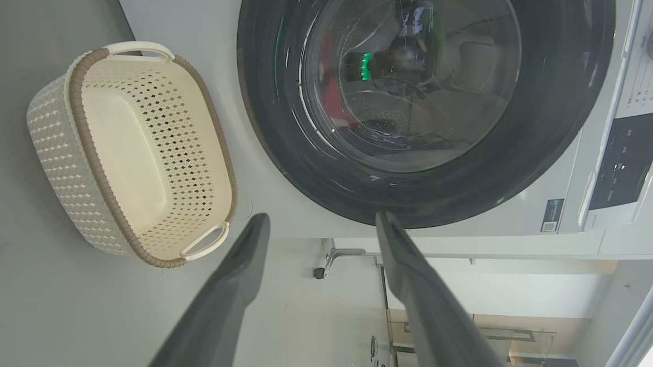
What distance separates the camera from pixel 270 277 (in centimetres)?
95.8

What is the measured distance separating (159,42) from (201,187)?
0.242 m

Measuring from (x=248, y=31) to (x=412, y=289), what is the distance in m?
0.388

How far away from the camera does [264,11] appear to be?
1.156 ft

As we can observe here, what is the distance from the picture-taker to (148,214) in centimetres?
49.2

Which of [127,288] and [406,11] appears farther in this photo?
[127,288]

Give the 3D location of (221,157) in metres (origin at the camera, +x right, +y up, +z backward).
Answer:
(-0.184, 0.045, -0.475)

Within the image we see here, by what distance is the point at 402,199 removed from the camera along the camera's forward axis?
1.462 feet

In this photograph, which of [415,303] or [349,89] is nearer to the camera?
[415,303]

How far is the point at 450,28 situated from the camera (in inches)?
14.98

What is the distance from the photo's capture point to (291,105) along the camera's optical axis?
1.415 ft

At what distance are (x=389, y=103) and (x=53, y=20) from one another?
0.526m

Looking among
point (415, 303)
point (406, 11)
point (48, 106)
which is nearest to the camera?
point (415, 303)

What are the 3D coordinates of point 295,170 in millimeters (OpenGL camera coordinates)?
(-50, 20, -440)

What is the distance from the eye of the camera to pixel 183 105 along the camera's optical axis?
437 mm

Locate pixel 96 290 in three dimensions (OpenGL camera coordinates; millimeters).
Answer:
(-357, -167, -397)

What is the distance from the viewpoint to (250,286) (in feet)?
0.277

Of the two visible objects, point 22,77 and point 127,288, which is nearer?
point 22,77

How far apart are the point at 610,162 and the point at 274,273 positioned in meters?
0.927

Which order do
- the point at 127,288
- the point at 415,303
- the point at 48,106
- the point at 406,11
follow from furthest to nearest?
1. the point at 127,288
2. the point at 406,11
3. the point at 48,106
4. the point at 415,303

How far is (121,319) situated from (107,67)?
393 millimetres

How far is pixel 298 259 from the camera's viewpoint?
1.236 meters

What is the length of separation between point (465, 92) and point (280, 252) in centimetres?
85.7
